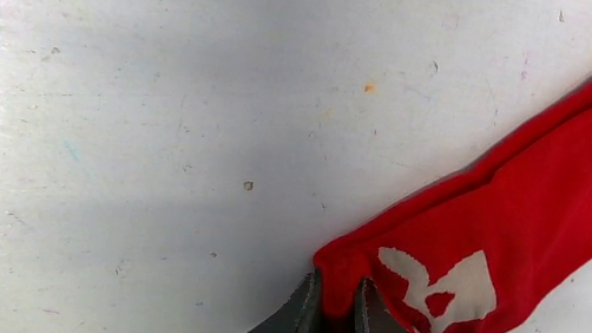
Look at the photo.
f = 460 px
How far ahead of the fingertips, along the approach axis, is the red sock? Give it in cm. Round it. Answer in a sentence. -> Along where the gripper points, the separation between its tips and the red sock is 2 cm.
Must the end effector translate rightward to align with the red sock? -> Yes
